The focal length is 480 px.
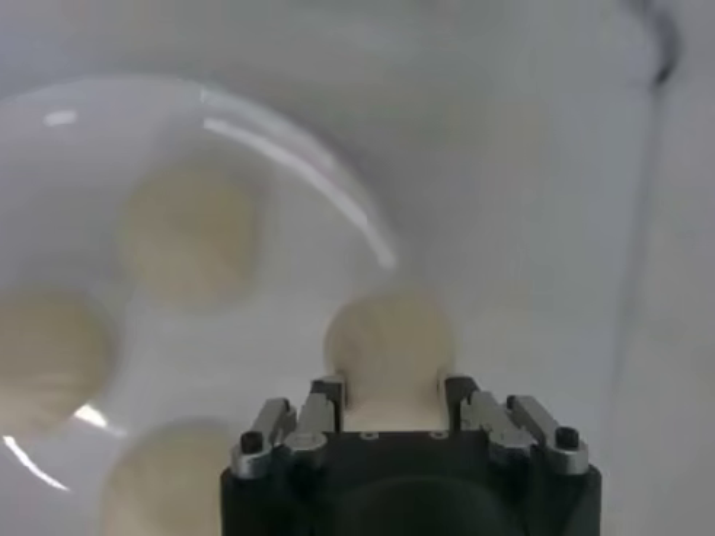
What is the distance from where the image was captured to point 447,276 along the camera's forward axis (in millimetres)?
273

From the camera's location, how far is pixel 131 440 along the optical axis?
26.6 centimetres

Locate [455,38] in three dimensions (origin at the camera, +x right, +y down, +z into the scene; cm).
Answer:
(5.5, -12.9, 27.0)

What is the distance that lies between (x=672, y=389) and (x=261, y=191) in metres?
0.291

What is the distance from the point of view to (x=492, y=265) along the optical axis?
0.917ft

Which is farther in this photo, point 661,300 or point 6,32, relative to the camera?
point 661,300

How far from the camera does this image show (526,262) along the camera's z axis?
28.4cm

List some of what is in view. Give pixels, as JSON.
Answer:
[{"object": "bun", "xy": [389, 345]}]

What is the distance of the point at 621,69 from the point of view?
0.947ft

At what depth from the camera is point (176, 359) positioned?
0.869 feet

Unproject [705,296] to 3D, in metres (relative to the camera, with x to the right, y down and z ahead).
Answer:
(0.231, 0.019, 0.309)

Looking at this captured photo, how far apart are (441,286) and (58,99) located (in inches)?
8.45

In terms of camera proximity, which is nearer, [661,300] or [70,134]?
[70,134]

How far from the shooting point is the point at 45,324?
25.4cm

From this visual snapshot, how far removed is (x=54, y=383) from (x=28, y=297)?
50mm

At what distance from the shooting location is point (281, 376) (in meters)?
0.266

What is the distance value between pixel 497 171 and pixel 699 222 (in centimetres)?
14.8
